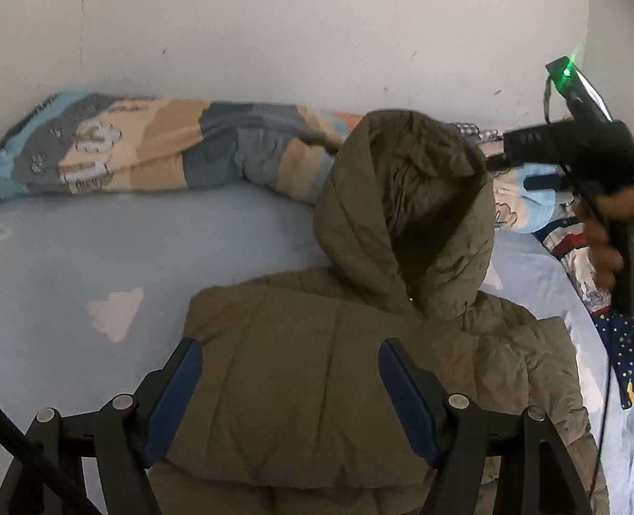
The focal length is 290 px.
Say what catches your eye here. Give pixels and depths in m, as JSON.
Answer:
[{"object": "rolled patterned quilt", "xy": [160, 152], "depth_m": 0.454}, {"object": "olive-brown puffer jacket", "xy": [317, 375], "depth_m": 0.203}, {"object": "light blue cloud-print sheet", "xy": [80, 271], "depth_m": 0.317}]

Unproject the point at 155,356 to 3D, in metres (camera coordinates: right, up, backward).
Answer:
(-0.166, -0.103, -0.260)

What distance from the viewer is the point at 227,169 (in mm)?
513

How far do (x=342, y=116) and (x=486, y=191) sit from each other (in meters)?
0.443

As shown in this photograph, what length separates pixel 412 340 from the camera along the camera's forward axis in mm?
257

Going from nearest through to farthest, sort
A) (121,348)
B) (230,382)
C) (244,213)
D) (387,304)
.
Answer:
(230,382) < (121,348) < (387,304) < (244,213)

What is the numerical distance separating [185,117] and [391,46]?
0.678 meters

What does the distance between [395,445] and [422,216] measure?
34.4cm

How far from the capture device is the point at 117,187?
46.1cm

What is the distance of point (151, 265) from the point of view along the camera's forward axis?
1.178 ft

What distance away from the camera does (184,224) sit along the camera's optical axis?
44.1 centimetres

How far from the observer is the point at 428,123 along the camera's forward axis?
0.395m

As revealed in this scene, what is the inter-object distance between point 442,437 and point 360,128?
378 millimetres

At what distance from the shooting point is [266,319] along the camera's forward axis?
24.5cm

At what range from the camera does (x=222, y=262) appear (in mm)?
393

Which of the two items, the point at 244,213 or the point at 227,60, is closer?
the point at 244,213

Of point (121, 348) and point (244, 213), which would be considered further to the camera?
point (244, 213)

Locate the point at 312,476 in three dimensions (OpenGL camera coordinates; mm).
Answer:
(0, -139, -149)
